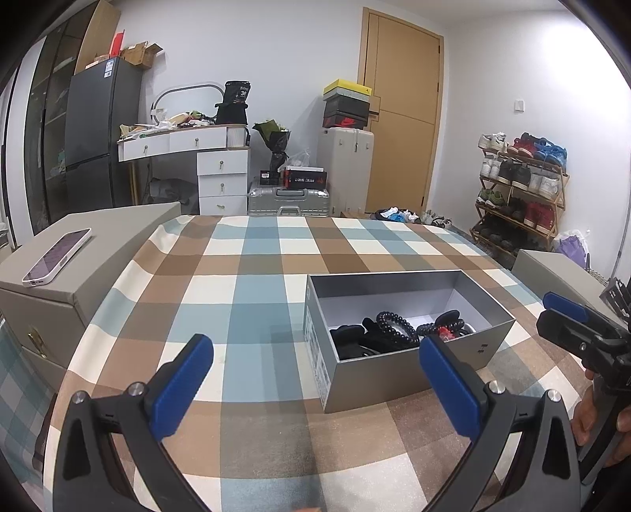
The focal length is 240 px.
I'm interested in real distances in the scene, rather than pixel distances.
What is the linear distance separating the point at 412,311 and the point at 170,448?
274 mm

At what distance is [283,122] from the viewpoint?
1701mm

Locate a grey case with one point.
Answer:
(79, 268)

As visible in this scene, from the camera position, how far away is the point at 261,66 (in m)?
1.41

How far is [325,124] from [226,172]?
862 mm

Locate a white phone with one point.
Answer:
(57,256)

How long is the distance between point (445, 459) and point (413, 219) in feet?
3.97

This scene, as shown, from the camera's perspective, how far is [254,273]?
1.075 feet

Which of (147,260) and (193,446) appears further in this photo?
(147,260)

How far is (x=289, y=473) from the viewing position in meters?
0.11

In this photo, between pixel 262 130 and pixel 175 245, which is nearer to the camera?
pixel 175 245

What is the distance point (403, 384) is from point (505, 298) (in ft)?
1.00

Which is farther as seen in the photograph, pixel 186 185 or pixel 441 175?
pixel 441 175

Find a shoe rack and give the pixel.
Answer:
(520, 189)

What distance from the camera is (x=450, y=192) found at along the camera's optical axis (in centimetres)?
200.4

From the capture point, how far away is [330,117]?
154.9cm

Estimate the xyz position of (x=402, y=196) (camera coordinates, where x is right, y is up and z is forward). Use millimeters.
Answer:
(853, 717, 2227)

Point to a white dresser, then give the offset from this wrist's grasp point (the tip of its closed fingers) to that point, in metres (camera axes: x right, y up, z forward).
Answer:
[205, 165], offset (-0.712, 0.699, 1.211)

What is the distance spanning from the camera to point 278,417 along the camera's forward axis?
6.03 inches

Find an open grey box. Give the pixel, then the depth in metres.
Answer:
[394,378], 0.152 metres

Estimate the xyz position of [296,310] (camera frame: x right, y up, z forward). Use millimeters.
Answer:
(-22, -46, 268)

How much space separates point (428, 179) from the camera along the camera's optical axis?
2.19m
